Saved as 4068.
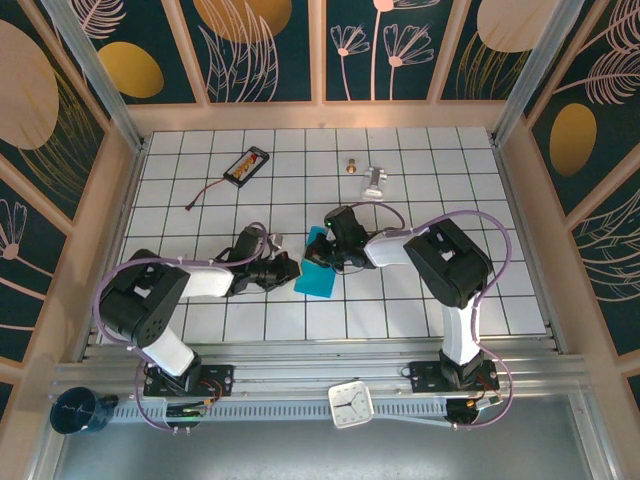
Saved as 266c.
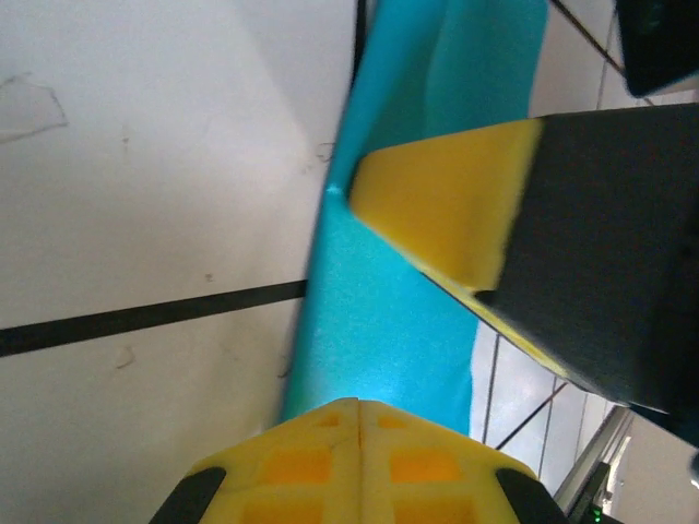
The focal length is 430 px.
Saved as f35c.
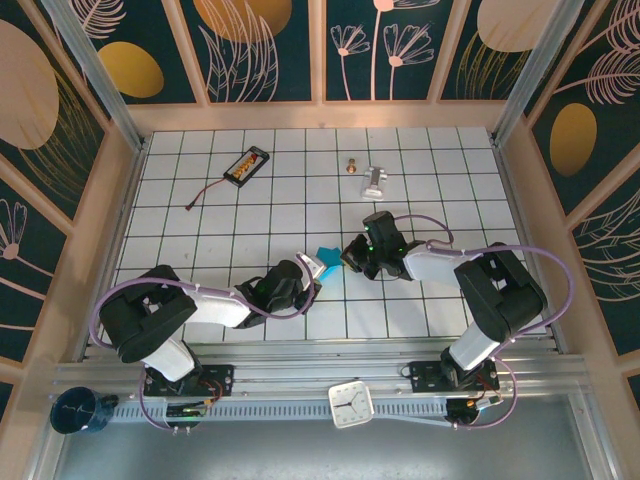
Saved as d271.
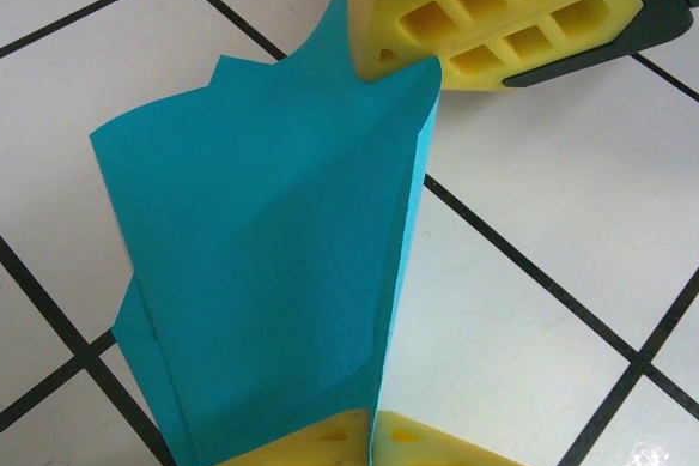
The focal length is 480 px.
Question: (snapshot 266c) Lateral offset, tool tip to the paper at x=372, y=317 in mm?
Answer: Right: 5 mm.

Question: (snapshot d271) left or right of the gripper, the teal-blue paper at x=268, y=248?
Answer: Left.

